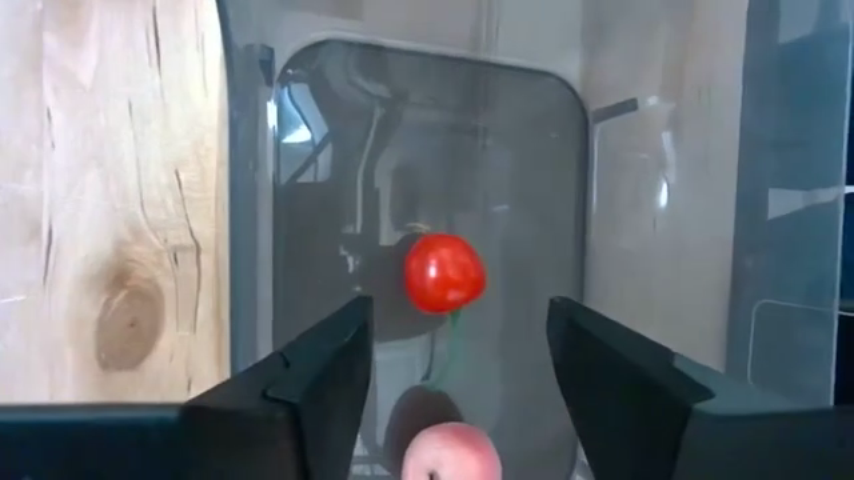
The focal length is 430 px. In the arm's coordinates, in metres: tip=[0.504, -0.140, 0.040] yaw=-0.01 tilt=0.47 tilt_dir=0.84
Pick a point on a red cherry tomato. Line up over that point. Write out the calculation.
Red cherry tomato: pixel (446, 272)
Where the gripper would land: (431, 303)
Gap right in the picture ≈ 0.004 m
Gap up in the picture ≈ 0.010 m
Picture right, in the arm's axes = (cos(yaw), sin(yaw)) = (cos(-0.01), sin(-0.01)) = (1.000, -0.010)
Picture up, in the arm's axes = (-sin(yaw), cos(yaw)) = (0.010, 1.000)
Move = gap right × picture right + gap up × picture up = 0.004 × (1.000, -0.010) + 0.010 × (0.010, 1.000) = (0.004, 0.010) m
Goal = tip + move = (0.504, -0.140) + (0.004, 0.010) = (0.508, -0.130) m
Length of the move = √(0.004² + 0.010²) = 0.011 m
Already lined up (within 0.02 m)? 0.011 < 0.02, so yes
